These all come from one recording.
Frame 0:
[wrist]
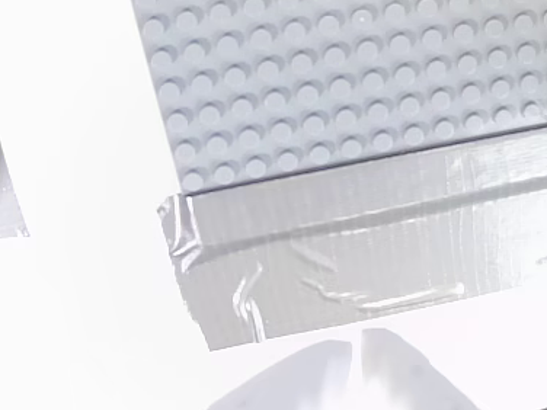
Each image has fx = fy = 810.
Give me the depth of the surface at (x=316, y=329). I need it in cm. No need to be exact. It's roughly 22 cm from the lens.
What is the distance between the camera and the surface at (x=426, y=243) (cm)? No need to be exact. 21 cm from the camera.
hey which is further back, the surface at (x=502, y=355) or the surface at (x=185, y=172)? The surface at (x=502, y=355) is further.
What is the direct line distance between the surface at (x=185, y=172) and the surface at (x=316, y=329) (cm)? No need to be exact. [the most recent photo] It comes to 6 cm.
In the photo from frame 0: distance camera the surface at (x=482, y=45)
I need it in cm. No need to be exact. Roughly 19 cm.
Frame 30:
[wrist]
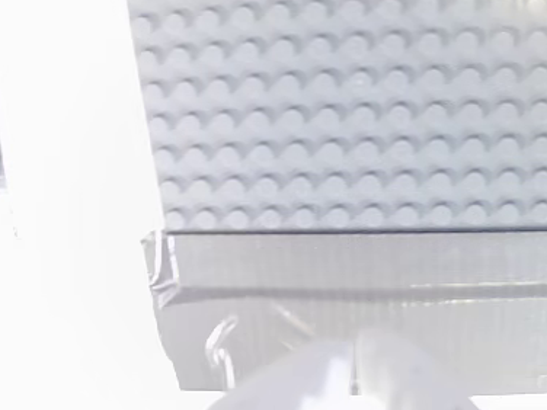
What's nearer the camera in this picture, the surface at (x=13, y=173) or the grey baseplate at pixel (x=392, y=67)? The grey baseplate at pixel (x=392, y=67) is nearer.
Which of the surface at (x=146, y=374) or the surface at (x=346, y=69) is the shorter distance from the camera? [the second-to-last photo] The surface at (x=346, y=69) is closer.
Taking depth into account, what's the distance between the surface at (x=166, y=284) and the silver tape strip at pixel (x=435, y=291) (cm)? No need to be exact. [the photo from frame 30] The distance is about 7 cm.
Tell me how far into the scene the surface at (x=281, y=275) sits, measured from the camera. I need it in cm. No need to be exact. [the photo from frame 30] Estimated at 20 cm.
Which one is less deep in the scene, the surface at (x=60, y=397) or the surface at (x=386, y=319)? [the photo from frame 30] The surface at (x=386, y=319), it seems.
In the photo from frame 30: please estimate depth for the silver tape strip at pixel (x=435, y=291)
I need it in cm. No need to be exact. Around 19 cm.
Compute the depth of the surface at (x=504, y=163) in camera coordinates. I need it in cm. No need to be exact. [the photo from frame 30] Roughly 18 cm.
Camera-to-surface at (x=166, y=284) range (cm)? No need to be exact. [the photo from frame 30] Around 21 cm.
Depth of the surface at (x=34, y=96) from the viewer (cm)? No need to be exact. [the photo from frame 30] 19 cm from the camera.
